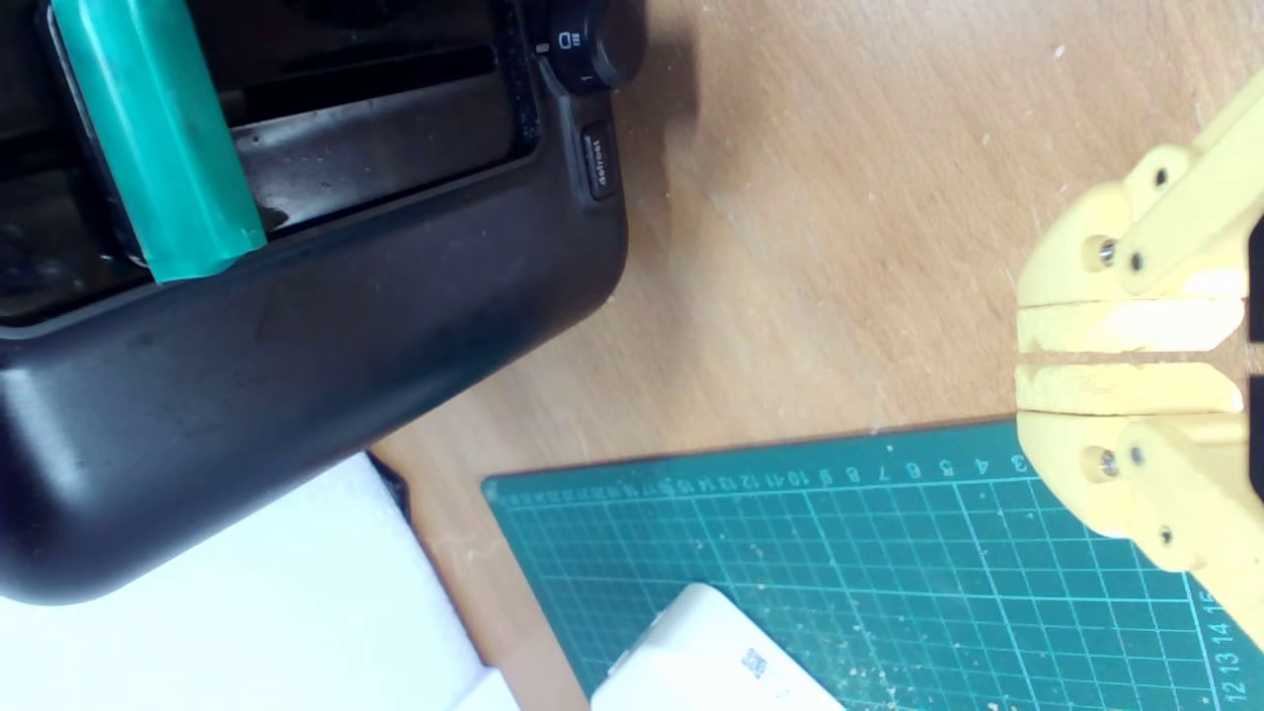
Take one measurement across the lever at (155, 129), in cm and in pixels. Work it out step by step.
Real size ≈ 2.9 cm
Edge pixels: (96, 150), (220, 107)
Apparent size = √((220 − 96)² + (150 − 107)²) = 131 px
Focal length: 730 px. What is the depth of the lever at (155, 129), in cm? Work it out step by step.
Distance = focal length × real size ÷ apparent size = 730 × 2.9 ÷ 131 = 16.2 cm
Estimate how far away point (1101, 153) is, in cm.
24.1
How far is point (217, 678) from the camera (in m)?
0.524
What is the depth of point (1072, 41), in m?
0.233
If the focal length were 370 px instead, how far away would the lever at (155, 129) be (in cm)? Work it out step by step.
Distance = focal length × real size ÷ apparent size = 370 × 2.9 ÷ 131 = 8.2 cm
